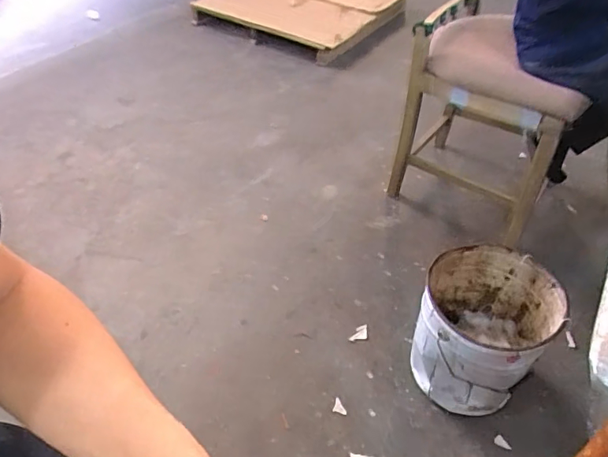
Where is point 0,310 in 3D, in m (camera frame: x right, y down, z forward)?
(-0.200, 0.054, 0.310)

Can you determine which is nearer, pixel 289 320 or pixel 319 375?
pixel 319 375

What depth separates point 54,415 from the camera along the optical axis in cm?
31.2

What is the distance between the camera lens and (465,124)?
188.0cm

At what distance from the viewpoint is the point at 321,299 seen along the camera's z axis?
1472 mm

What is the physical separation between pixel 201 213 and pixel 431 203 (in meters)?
0.860

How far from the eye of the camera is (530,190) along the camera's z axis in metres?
1.472

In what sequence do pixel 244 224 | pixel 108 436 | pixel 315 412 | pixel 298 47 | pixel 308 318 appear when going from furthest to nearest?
1. pixel 298 47
2. pixel 244 224
3. pixel 308 318
4. pixel 315 412
5. pixel 108 436

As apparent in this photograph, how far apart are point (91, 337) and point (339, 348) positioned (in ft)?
3.554

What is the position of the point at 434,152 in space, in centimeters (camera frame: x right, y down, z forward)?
(55.8, -32.5, 202.0)

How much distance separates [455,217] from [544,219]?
0.980 feet

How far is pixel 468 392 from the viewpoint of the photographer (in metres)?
1.122

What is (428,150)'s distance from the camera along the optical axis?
2045 millimetres

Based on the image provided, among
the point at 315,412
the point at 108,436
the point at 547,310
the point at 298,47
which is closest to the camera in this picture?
the point at 108,436

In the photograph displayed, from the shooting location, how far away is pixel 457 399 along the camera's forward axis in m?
1.177

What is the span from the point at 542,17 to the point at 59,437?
1.326 meters

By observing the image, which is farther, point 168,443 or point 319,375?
point 319,375

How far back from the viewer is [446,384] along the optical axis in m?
1.181

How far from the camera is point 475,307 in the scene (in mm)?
1282

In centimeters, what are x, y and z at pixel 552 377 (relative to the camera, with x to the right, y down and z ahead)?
(63.5, 38.1, 120.5)

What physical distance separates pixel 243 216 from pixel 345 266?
43.1 centimetres

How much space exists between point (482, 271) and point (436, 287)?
0.119 meters

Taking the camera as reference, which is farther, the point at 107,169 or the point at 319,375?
the point at 107,169
